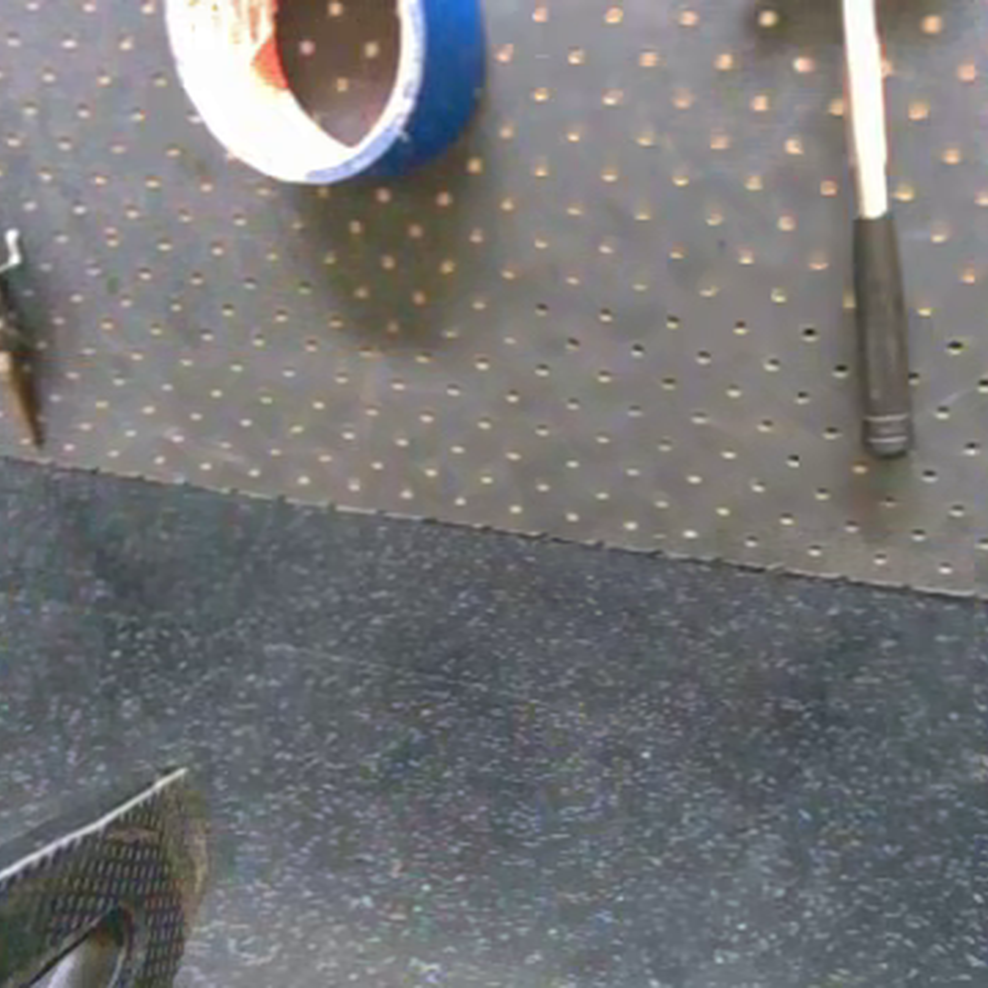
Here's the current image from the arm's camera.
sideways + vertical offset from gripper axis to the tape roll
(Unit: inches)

3.1 inches to the left and 1.8 inches up

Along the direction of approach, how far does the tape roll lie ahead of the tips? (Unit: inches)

approx. 9.3 inches

